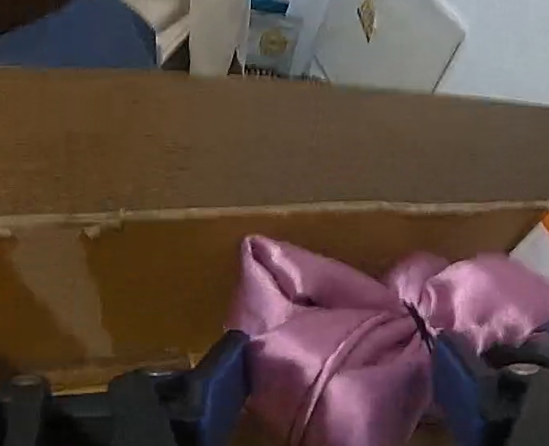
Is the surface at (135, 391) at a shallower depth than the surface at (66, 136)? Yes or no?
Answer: yes
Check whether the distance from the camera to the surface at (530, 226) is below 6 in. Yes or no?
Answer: no
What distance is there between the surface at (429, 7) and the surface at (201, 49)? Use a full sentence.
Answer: The vector from the surface at (429, 7) to the surface at (201, 49) has a length of 17.8 in.
